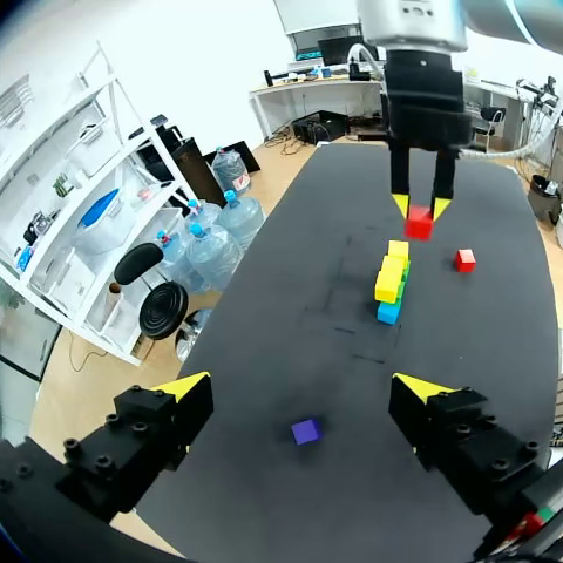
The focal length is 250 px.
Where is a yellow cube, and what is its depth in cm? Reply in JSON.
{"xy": [388, 280], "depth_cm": 31.8}
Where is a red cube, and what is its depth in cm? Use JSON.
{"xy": [420, 223], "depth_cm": 26.4}
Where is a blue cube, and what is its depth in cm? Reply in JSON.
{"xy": [388, 311], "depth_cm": 35.5}
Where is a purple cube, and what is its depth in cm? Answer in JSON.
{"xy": [305, 431], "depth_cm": 29.1}
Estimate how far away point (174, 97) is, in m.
1.42
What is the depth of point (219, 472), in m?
0.30
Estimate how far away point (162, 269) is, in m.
1.26
